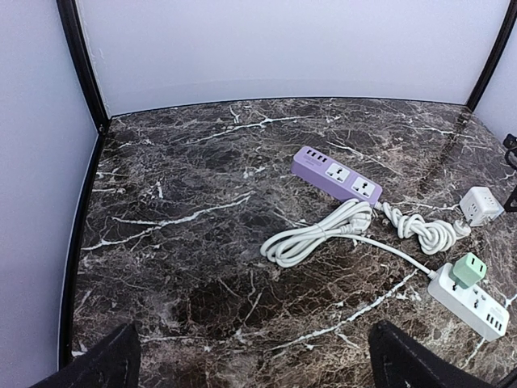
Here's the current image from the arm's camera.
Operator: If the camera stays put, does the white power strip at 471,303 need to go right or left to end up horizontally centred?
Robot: Left
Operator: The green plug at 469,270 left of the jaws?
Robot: Nope
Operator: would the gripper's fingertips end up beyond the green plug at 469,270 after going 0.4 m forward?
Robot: Yep
